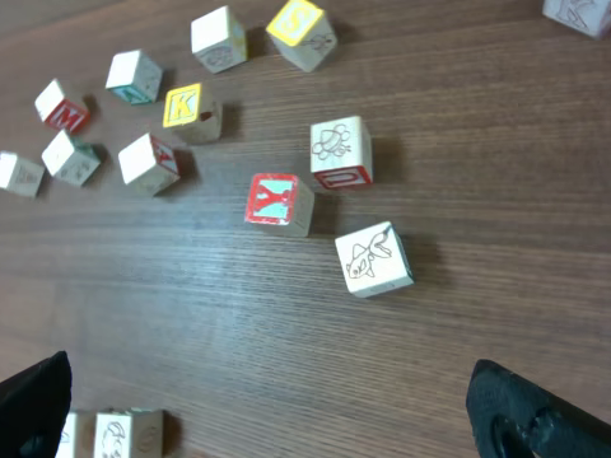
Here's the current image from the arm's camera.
If you use the plain-faced cube at [136, 74] as a reference, is the pale wooden cube at [340, 138] on the left or the right in the photo? -> right
Would moving the gripper ahead by 9 centimetres leave its fingertips short of the pale wooden cube at [340, 138]? True or false? -> true
